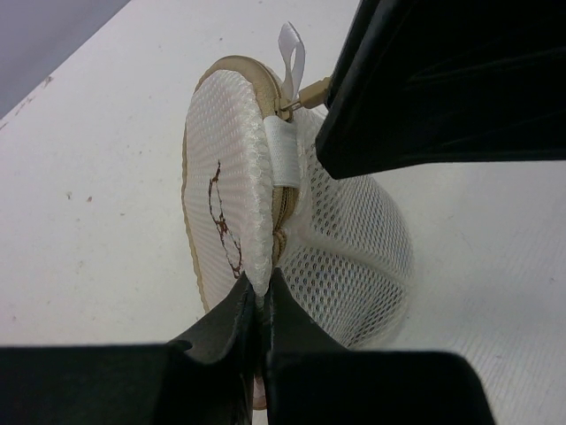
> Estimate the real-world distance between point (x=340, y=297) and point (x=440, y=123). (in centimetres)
Around 11.8 centimetres.
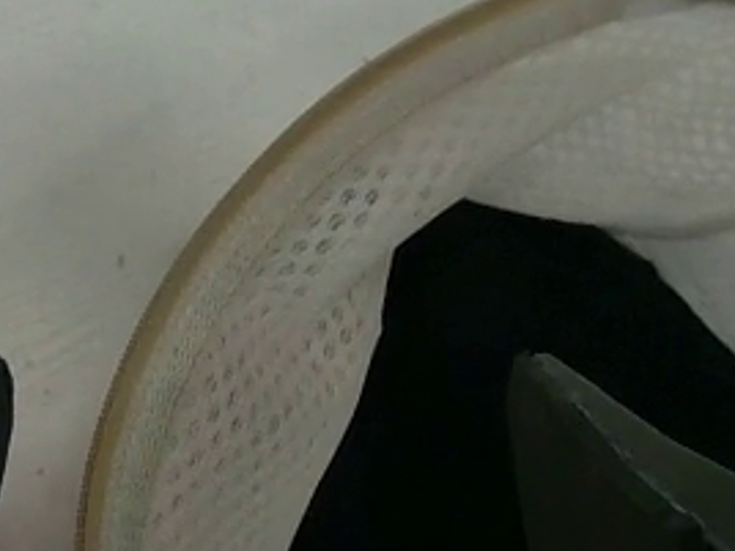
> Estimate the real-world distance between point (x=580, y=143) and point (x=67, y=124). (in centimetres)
Around 16.2 centimetres.
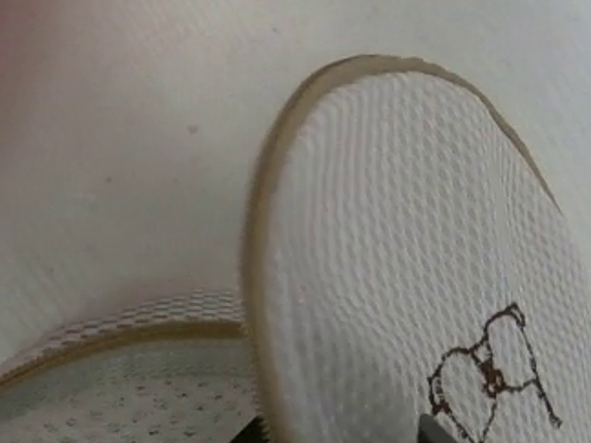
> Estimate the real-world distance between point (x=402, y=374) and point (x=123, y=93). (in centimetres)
Around 13.2 centimetres.
